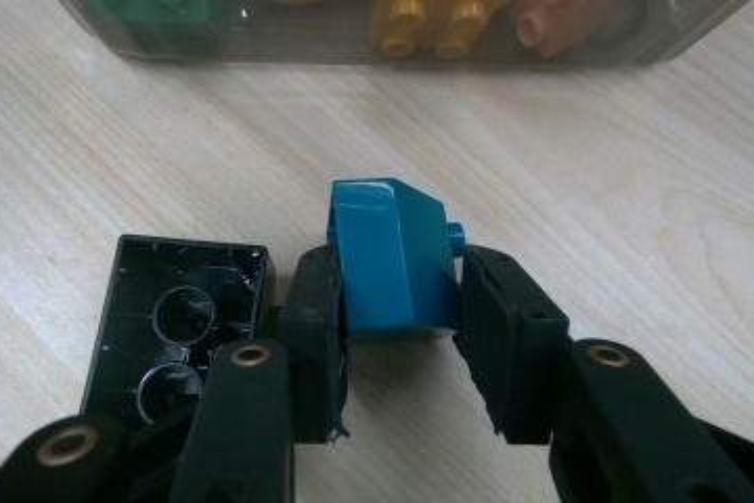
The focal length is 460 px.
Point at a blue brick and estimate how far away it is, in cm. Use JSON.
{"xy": [392, 256], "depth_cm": 8.4}
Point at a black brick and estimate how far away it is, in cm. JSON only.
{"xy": [179, 323], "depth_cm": 9.6}
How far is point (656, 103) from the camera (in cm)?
14.8
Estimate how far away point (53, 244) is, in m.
0.120
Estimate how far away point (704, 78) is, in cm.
15.3
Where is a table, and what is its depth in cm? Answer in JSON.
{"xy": [677, 210], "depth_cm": 13.7}
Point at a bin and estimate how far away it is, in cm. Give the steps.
Pixel: (361, 42)
Edges: (93, 34), (704, 34)
Apparent size = 704 - 93 = 611 px
Physical size ~ 17.4 cm
Distance from the camera = focal length * physical size / apparent size = 460 * 17.4 / 611 = 13.1 cm
